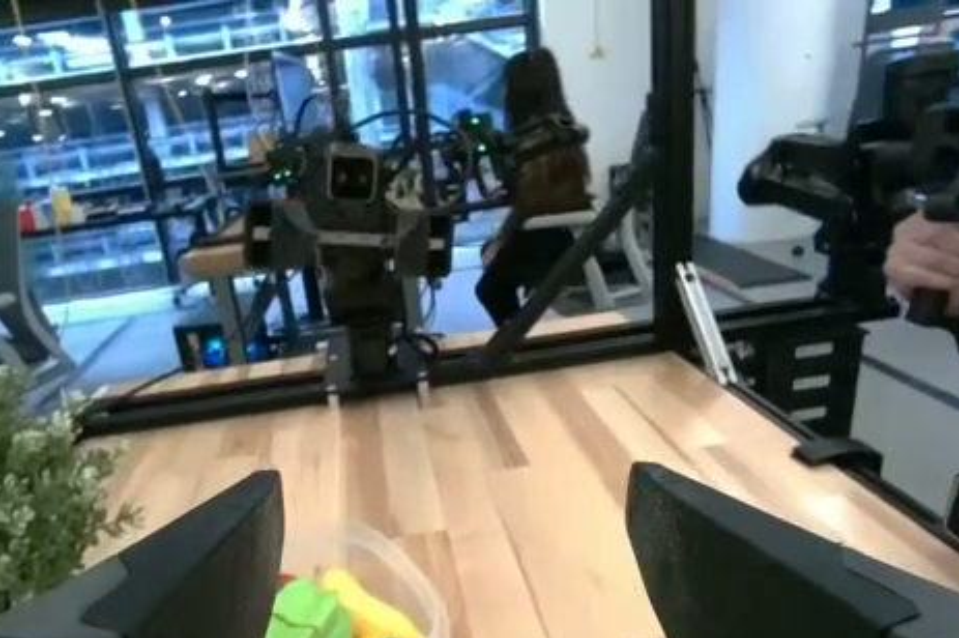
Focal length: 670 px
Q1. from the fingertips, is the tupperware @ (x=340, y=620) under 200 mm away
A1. no

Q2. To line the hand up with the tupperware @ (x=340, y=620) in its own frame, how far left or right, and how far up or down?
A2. left: 38 mm, down: 192 mm

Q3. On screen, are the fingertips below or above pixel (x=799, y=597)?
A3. above

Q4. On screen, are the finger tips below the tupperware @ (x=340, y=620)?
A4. no

